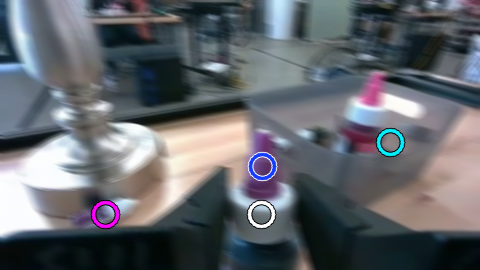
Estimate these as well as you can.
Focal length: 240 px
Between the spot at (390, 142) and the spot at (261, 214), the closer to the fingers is the spot at (261, 214).
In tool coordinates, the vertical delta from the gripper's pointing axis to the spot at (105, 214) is 74 millimetres down.
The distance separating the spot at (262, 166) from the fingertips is 25 millimetres.
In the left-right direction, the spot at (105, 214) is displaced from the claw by 125 millimetres to the left.
